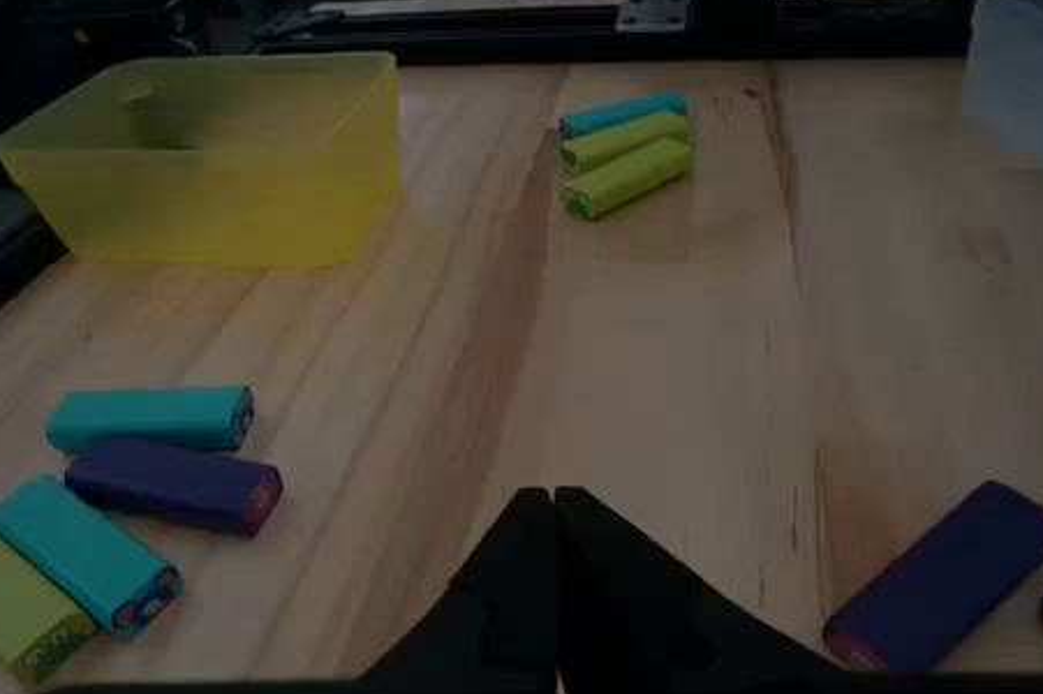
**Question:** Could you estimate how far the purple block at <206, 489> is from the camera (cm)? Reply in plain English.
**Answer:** Looking through the camera, the purple block at <206, 489> is about 26 centimetres away.

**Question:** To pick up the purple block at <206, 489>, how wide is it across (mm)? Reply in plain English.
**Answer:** In reality, the purple block at <206, 489> is 25 millimetres wide.

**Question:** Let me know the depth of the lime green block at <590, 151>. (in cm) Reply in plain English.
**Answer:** The lime green block at <590, 151> appears at a camera distance of 41 centimetres.

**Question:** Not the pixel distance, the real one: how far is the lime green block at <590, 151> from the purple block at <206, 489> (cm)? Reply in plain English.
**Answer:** In the real scene, the lime green block at <590, 151> and the purple block at <206, 489> are separated by 28 centimetres, point to point.

